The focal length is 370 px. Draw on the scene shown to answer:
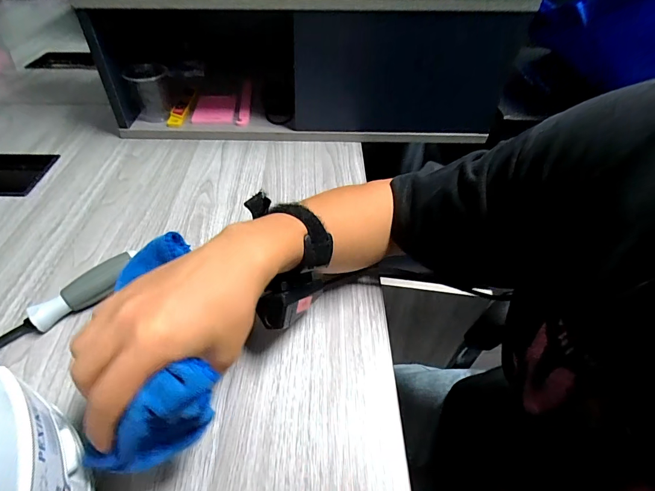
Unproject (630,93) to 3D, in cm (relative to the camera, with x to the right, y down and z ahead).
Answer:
(18.8, -9.4, 25.0)

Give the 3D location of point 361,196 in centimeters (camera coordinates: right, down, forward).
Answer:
(3.2, -4.7, 36.7)

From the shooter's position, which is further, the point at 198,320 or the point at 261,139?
the point at 261,139

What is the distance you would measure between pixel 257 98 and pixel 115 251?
13.43 inches

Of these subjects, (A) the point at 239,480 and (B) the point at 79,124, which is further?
(B) the point at 79,124

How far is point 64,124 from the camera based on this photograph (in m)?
0.633

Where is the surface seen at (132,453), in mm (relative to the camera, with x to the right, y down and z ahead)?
(-118, 126, 212)

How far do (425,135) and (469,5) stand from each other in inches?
6.87

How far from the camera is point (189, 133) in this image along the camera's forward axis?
608mm

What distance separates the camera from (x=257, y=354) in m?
0.343

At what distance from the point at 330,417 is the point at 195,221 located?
11.79 inches

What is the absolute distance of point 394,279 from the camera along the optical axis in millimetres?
621

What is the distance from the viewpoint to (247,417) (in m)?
0.301

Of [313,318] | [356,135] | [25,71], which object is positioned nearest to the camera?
[313,318]

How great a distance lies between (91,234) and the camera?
44.3 centimetres

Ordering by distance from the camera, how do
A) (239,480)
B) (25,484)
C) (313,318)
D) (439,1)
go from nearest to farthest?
(25,484)
(239,480)
(313,318)
(439,1)

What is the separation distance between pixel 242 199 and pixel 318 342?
24.3 cm

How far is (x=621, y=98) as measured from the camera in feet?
0.824

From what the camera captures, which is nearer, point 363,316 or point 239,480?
point 239,480

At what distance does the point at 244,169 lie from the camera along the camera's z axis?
55.4 centimetres

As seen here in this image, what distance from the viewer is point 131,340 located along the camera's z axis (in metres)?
0.198

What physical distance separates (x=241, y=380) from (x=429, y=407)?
0.287m

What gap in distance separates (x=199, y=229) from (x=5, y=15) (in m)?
1.381
